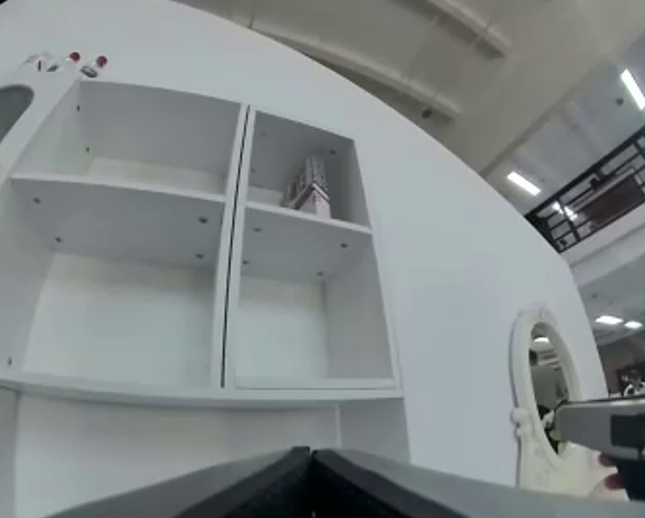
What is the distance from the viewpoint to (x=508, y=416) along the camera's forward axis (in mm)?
854

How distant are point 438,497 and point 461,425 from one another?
90.3 cm

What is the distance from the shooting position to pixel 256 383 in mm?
368

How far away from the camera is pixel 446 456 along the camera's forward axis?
2.217 ft

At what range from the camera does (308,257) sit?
0.66m

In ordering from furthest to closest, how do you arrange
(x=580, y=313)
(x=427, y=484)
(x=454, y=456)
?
(x=580, y=313), (x=454, y=456), (x=427, y=484)

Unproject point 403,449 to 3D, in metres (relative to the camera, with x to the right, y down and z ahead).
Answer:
(0.136, 0.304, 0.407)

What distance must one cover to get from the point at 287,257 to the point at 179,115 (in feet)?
1.47

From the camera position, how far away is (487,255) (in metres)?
1.28

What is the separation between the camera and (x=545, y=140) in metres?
4.52

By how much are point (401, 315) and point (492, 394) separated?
45.7 centimetres

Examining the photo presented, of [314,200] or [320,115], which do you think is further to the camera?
[320,115]

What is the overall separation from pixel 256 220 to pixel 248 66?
1.14 m

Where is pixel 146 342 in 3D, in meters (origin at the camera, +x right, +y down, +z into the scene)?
(-0.372, 0.166, 0.544)

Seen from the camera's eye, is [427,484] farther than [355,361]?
No

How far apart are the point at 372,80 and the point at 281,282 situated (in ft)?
17.00

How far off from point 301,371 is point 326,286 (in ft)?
0.76

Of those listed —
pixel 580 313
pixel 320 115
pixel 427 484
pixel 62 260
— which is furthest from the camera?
pixel 580 313

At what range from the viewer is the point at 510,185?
542.5cm

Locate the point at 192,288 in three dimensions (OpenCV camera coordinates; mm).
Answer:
(-301, 62, 646)

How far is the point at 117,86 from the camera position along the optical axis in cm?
57.0

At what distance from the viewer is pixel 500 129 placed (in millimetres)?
4723

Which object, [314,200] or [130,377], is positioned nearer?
[130,377]
